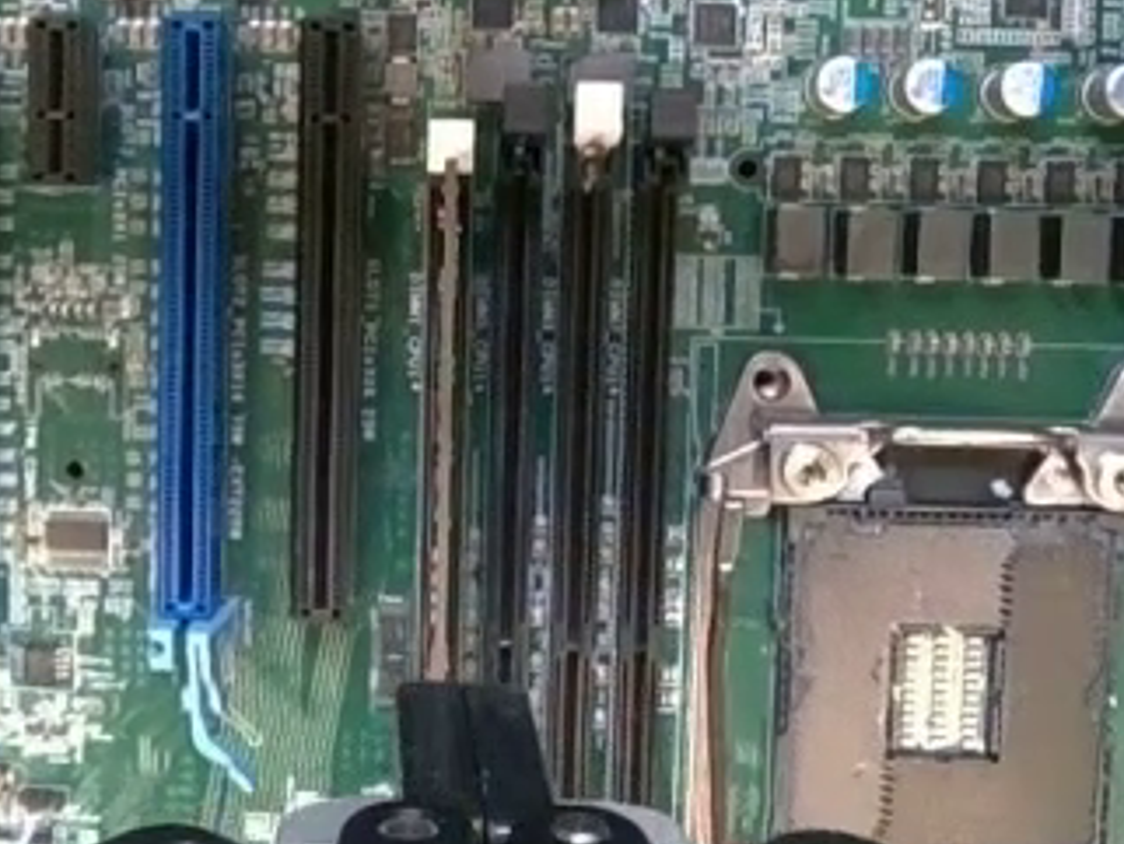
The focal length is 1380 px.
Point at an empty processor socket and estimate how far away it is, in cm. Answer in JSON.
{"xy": [957, 674], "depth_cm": 20.9}
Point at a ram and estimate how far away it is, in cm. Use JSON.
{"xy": [449, 432], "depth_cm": 21.0}
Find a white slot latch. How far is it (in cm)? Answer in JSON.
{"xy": [449, 141], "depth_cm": 19.7}
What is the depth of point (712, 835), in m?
0.211
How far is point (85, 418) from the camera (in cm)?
21.7
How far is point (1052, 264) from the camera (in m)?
0.201
